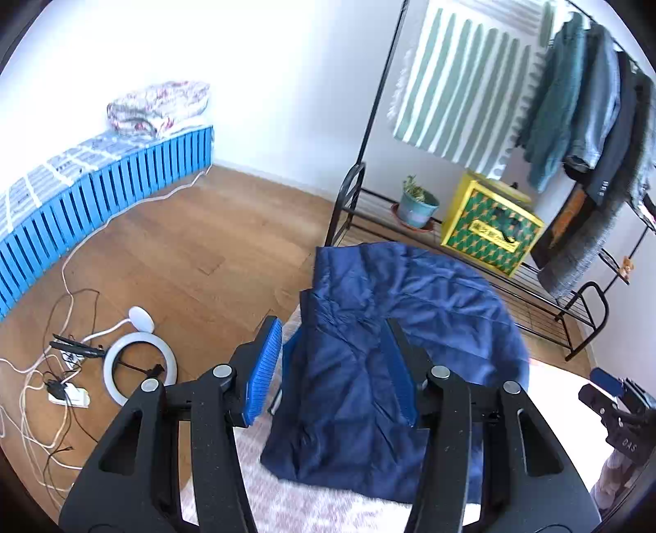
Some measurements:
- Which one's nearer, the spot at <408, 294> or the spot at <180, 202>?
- the spot at <408, 294>
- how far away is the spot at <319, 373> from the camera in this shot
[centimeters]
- 22.3 centimetres
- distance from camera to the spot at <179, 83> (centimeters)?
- 113.2 centimetres
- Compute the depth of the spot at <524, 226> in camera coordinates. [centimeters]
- 69.4 centimetres
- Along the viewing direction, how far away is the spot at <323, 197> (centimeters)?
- 146.0 centimetres
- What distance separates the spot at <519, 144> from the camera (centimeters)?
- 59.5 centimetres
